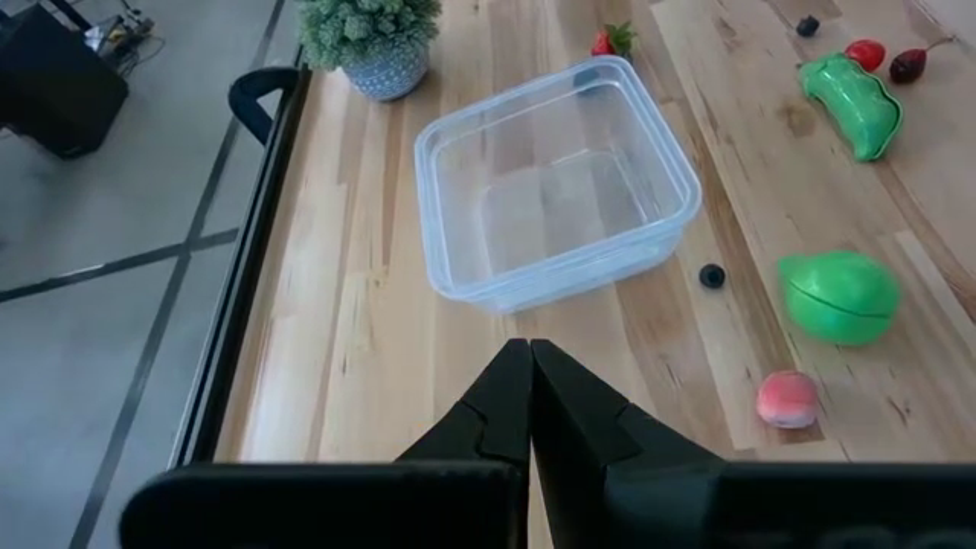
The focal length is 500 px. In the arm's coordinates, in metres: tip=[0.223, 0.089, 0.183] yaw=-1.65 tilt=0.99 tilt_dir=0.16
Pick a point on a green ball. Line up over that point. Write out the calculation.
Green ball: at (842, 295)
Spot straight below the gripper: (636, 509)
Offset right in the picture: about 0.118 m
Offset up in the picture: about 0.085 m
Picture right, in the arm's axes = (cos(yaw), sin(yaw)) = (cos(-1.65), sin(-1.65)) = (-0.079, -0.997)
Picture up, in the arm's axes = (-sin(yaw), cos(yaw)) = (0.997, -0.079)
Move = offset right * picture right + offset up * picture up = 0.118 * (-0.079, -0.997) + 0.085 * (0.997, -0.079) = (0.075, -0.124) m
Target = tip + move = (0.223, 0.089) + (0.075, -0.124) = (0.298, -0.035) m
Length of the move = sqrt(0.075^2 + (-0.124)^2) = 0.145 m
Lined up to begin with (within 0.02 m)? 0.145 >= 0.02, so no
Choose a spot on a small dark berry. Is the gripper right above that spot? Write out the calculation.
Small dark berry: at (712, 273)
Spot straight below the gripper: (636, 509)
Offset right in the picture: about 0.068 m
Offset up in the picture: about 0.131 m
Picture right, in the arm's axes = (cos(yaw), sin(yaw)) = (cos(-1.65), sin(-1.65)) = (-0.079, -0.997)
Picture up, in the arm's axes = (-sin(yaw), cos(yaw)) = (0.997, -0.079)
Move = offset right * picture right + offset up * picture up = 0.068 * (-0.079, -0.997) + 0.131 * (0.997, -0.079) = (0.125, -0.078) m
Target = tip + move = (0.223, 0.089) + (0.125, -0.078) = (0.348, 0.011) m
Length of the move = sqrt(0.125^2 + (-0.078)^2) = 0.147 m
Lined up (within 0.02 m)? 0.147 >= 0.02, so no
